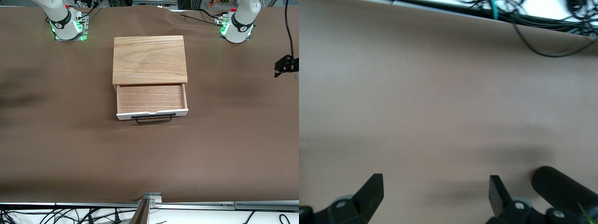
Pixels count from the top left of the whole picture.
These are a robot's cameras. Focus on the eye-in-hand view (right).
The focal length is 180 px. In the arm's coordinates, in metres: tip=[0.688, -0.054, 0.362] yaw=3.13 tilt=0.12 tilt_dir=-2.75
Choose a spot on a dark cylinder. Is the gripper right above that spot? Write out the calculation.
Dark cylinder: pixel (563, 186)
Going straight down, the gripper lands at: (431, 126)
Gap right in the picture ≈ 0.318 m
Gap up in the picture ≈ -0.145 m
Picture right, in the arm's axes = (cos(yaw), sin(yaw)) = (cos(3.13), sin(3.13)) = (-1.000, 0.012)
Picture up, in the arm's axes = (-sin(yaw), cos(yaw)) = (-0.012, -1.000)
Move = gap right × picture right + gap up × picture up = 0.318 × (-1.000, 0.012) + (-0.145) × (-0.012, -1.000) = (-0.316, 0.149) m
New position = tip + move = (0.688, -0.054) + (-0.316, 0.149) = (0.372, 0.095) m
Distance to move = √((-0.316)² + 0.149²) = 0.349 m
Lined up (within 0.02 m)? 0.349 ≥ 0.02, so no
